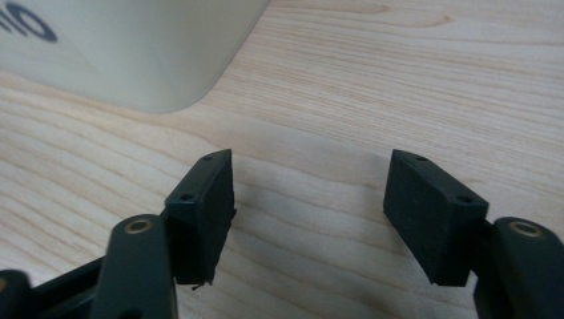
From the camera's point of view, how much farther is the surface at (15,138) than the surface at (387,182) in centimetres? Leave out the unit.
Answer:
4.5
Need the closer of the surface at (298,24) and the surface at (401,285) to the camera.
Answer:
surface at (401,285)
Estimate depth: the surface at (334,28). Report lengths in centimetres. Leave out the unit.
Answer:
15.7
What's the range from the camera to the surface at (150,65) in centimetres? Leave out the unit.
Answer:
10.9
What's the depth to the surface at (268,293) in centimetres? Leave out the unit.
Answer:
9.6
If you measured straight from the surface at (401,285) to the surface at (387,182) with a ruler, what would you get in centimetres? Leave out the unit.
Answer:
3.5
